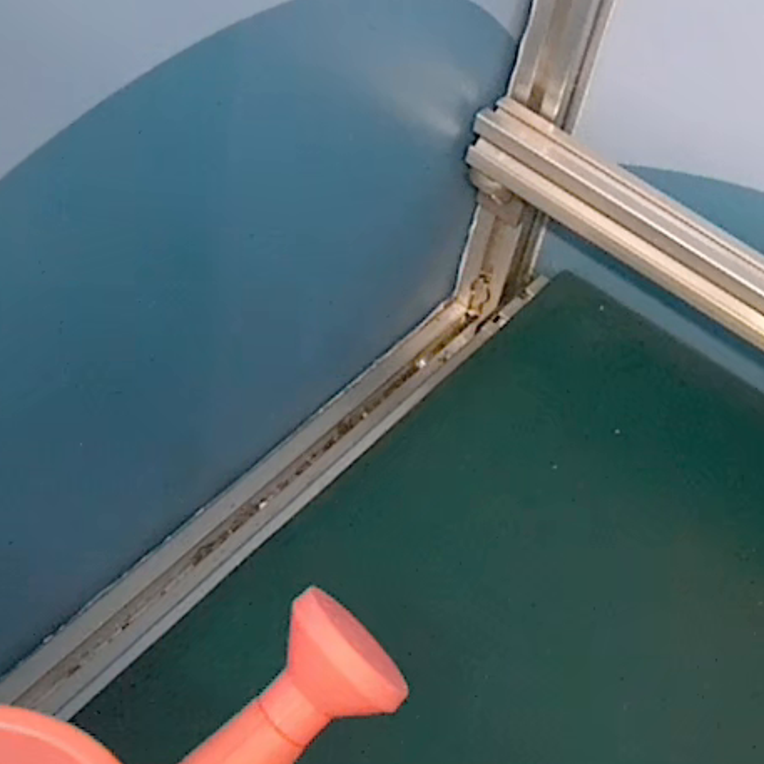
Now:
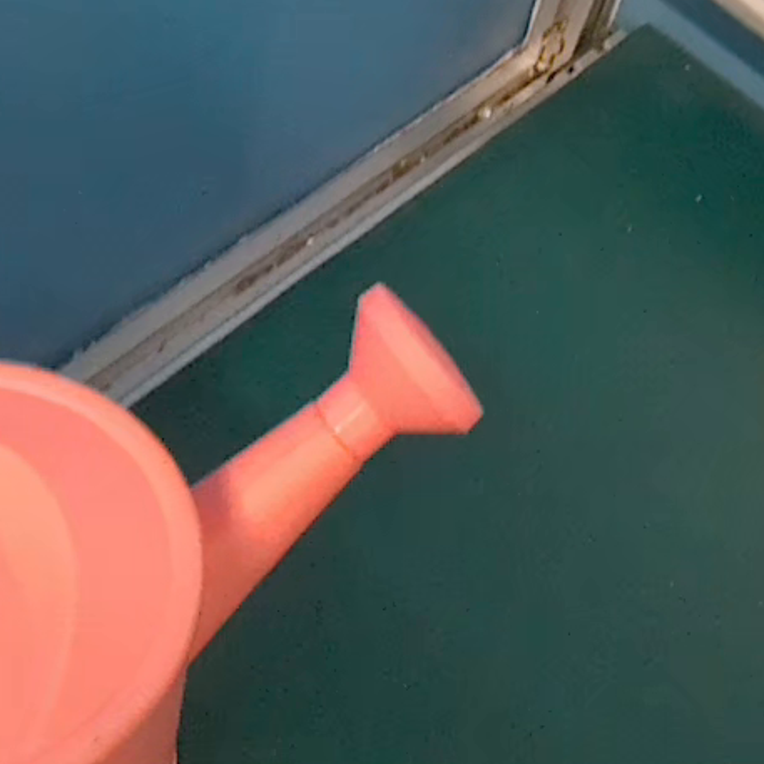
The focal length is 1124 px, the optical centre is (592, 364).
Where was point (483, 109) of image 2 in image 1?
[420, 359]
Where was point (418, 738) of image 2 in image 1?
out of view
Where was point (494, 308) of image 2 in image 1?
[431, 560]
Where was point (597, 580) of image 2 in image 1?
out of view
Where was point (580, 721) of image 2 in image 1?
out of view
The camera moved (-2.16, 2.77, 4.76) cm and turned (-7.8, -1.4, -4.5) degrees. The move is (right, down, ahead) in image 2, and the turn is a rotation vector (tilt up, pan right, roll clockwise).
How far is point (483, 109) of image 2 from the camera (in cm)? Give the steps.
Match in image 1: (420, 359)
Lens distortion: small, but non-square pixels can throw off triangulation
Depth by eye ~ 55.9 cm
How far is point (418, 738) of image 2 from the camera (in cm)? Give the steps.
Match in image 1: out of view, so can't triangulate
Depth by eye ~ 34.7 cm
